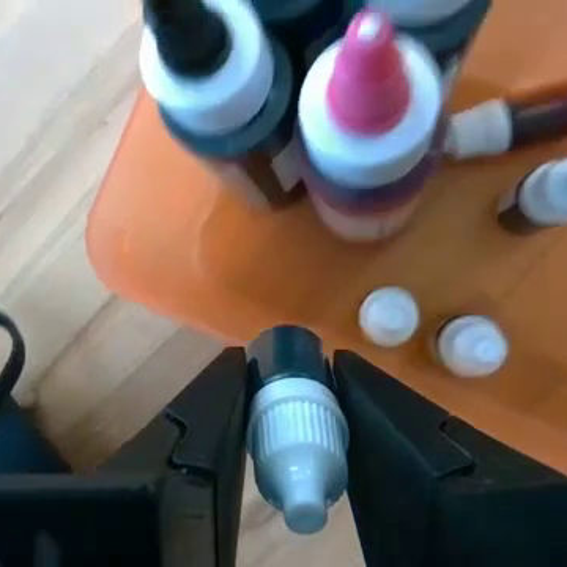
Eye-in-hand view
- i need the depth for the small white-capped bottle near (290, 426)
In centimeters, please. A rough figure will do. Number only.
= 8
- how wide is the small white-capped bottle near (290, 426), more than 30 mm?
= no
